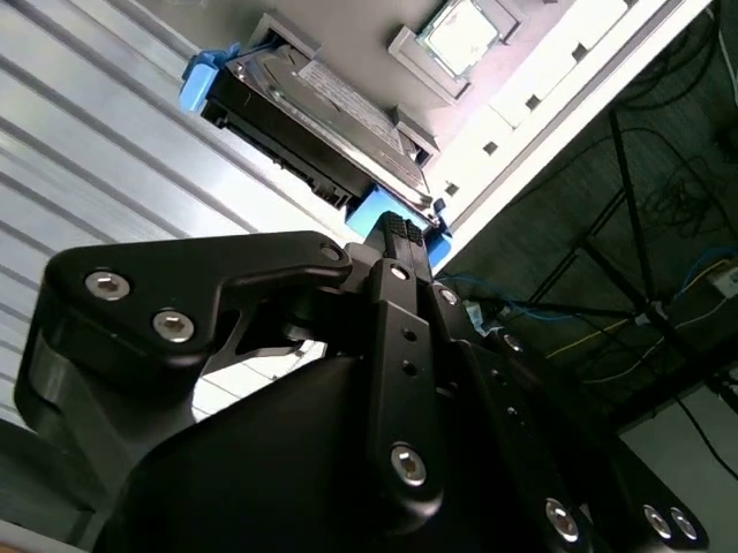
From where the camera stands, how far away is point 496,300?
135.9 cm

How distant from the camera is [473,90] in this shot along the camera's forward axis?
0.971ft

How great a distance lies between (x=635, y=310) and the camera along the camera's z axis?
1.003 metres

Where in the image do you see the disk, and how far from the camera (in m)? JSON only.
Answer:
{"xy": [328, 115], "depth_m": 0.186}

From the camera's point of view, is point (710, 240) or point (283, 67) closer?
point (283, 67)

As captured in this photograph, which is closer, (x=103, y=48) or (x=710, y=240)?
(x=103, y=48)

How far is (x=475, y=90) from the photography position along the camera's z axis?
0.973 ft

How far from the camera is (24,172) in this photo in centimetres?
33.1

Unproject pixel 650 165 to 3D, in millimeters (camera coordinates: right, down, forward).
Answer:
(736, -284, 1174)

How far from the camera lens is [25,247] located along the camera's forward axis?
36.1cm

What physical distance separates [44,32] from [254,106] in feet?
0.742

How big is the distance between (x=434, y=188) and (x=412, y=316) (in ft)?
0.825

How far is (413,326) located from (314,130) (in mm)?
98

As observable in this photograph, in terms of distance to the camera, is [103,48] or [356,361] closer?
[356,361]

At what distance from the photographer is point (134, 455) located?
2.50 inches

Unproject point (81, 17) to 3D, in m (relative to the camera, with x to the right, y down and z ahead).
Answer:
(-0.179, -0.161, 0.282)

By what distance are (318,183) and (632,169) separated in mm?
1251

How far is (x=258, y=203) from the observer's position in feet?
1.132
